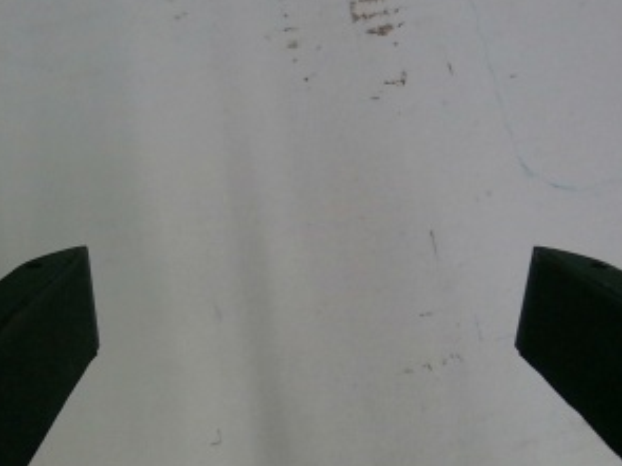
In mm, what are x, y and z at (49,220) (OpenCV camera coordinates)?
(-139, -7, 230)

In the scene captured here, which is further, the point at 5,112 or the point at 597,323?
the point at 5,112

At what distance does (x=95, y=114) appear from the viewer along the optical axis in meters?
0.243

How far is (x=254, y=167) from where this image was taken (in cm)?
25.4

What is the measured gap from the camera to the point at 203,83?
0.842ft

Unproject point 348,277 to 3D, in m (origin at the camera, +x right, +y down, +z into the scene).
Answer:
(0.020, 0.024, 0.253)

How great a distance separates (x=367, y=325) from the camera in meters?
0.250

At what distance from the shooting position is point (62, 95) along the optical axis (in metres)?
0.242

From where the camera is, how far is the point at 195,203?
0.245m

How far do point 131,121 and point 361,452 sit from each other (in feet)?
0.708

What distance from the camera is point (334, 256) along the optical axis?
253 mm

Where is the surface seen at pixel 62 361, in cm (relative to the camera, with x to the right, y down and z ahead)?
(-4.4, 2.3, 7.7)

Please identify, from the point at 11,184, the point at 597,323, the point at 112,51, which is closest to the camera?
the point at 597,323

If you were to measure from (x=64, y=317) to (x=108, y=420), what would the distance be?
17.2 cm

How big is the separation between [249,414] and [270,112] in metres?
0.164

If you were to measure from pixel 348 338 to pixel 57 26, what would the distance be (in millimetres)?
239

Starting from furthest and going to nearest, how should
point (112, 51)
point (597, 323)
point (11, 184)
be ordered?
point (112, 51) > point (11, 184) > point (597, 323)

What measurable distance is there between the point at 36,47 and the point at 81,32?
1.02 inches

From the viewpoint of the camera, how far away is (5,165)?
231 mm

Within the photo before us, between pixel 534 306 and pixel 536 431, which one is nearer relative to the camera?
pixel 534 306

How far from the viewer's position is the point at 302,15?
27.3 centimetres

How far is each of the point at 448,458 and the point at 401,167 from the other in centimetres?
15.8

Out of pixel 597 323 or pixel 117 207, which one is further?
pixel 117 207
